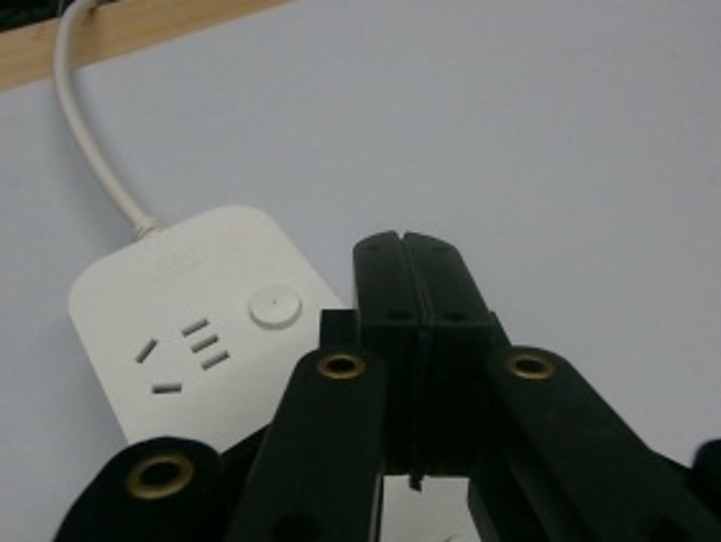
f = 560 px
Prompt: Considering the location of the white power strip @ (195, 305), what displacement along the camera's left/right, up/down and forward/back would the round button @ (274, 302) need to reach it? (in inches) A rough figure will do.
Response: 1 inch to the left, then 0 inches down, then 0 inches forward

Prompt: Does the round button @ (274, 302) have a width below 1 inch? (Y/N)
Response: Y

